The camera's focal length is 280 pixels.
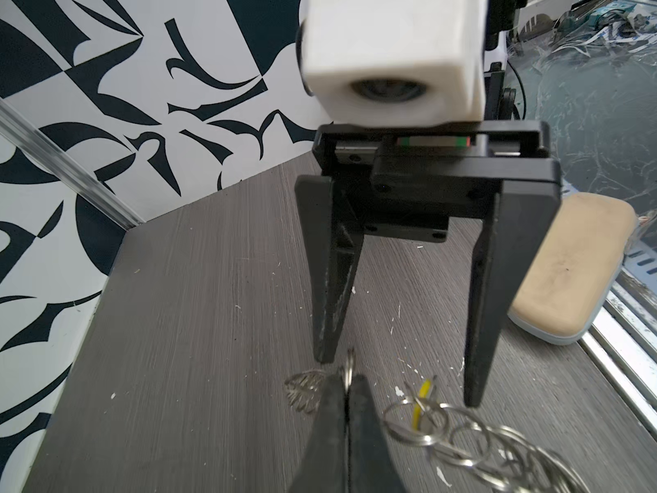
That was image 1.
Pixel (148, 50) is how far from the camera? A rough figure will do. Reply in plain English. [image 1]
Estimated at 52cm.

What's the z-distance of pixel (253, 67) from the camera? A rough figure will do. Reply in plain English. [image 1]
About 57cm.

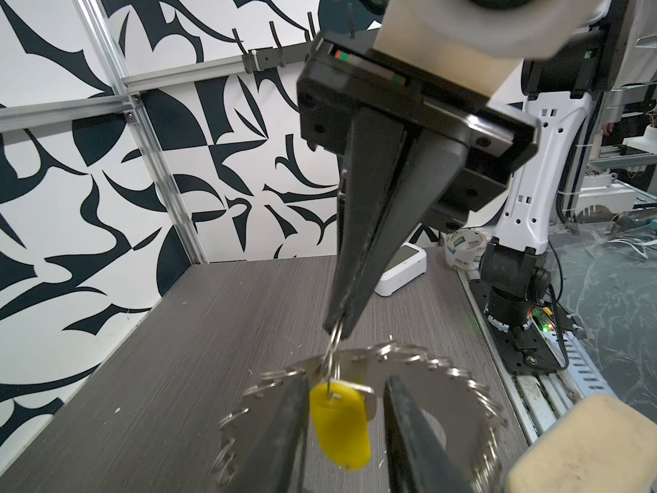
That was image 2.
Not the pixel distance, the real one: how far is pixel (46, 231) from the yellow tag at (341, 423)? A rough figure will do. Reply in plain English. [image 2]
Around 67cm.

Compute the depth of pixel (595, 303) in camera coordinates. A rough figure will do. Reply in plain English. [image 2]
Estimated at 45cm.

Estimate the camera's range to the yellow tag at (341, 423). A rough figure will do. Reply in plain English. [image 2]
Approximately 10cm.

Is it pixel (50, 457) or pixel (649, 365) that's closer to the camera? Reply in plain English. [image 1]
Pixel (649, 365), I think.

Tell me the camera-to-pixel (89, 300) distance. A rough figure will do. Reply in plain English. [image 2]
59cm, roughly.

